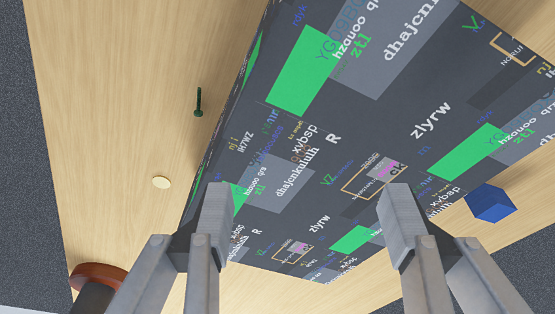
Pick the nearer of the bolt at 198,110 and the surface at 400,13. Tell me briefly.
Should be the surface at 400,13.
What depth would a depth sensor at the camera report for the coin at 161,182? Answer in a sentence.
I'd say 27.8 cm.
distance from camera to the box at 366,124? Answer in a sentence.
That's 13.4 cm.
